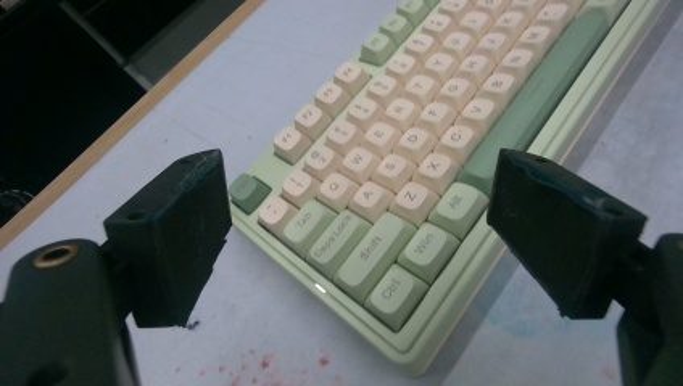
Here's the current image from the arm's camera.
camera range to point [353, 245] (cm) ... 16.1
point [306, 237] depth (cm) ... 16.8
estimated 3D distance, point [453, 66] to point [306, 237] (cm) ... 12.5
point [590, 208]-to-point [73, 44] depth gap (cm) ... 120.6
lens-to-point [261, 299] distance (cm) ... 19.5
